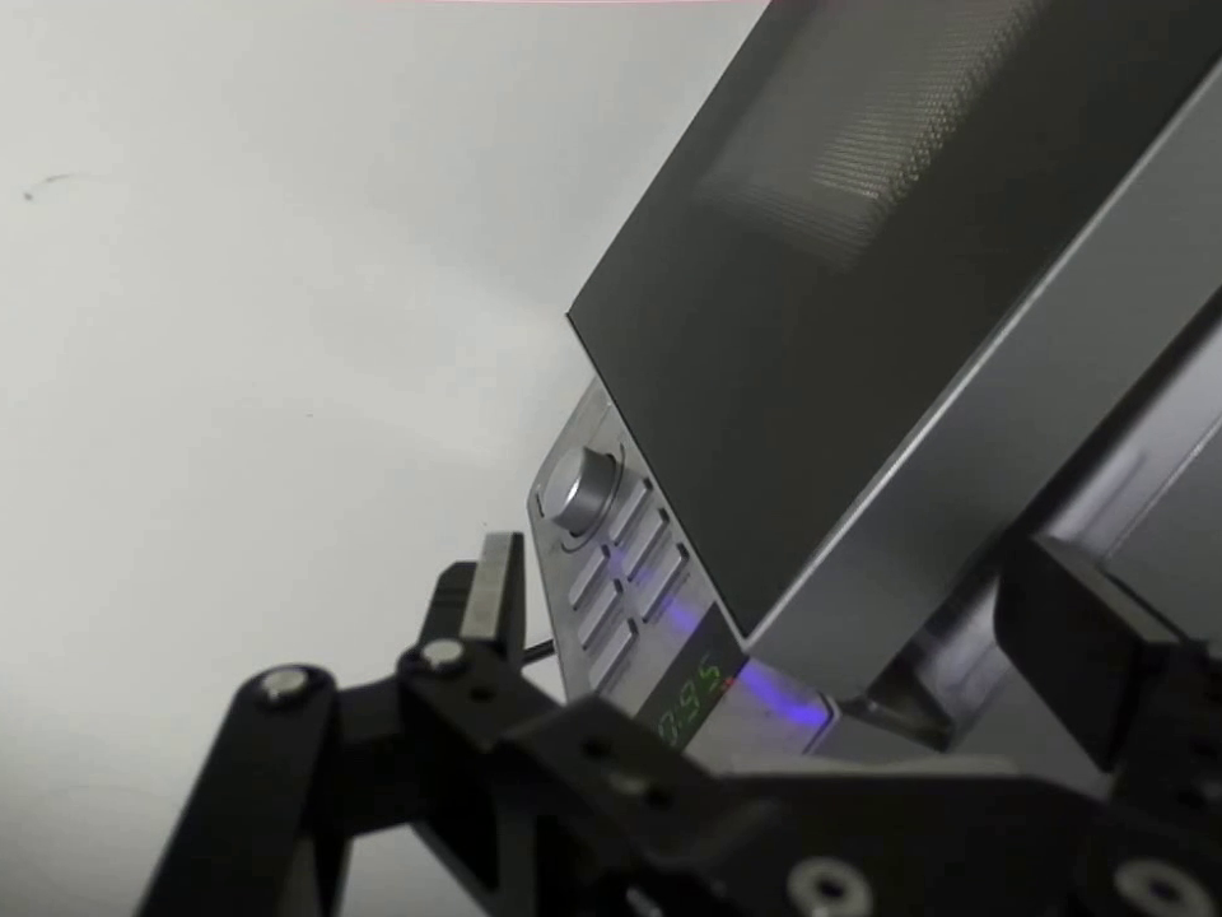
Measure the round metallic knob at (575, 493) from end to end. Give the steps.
Real size ≈ 3.0 cm
Edge pixels: (561, 528), (592, 451)
Apparent size = √((592 - 561)² + (528 - 451)²) = 83 px
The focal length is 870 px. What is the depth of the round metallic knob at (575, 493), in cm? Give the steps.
Depth = focal length × real size / apparent size = 870 × 3.0 / 83 = 31.4 cm
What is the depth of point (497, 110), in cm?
34.8
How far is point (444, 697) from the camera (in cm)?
10.7
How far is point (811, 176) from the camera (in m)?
0.236
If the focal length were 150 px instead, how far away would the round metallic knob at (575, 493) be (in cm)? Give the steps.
Depth = focal length × real size / apparent size = 150 × 3.0 / 83 = 5.4 cm
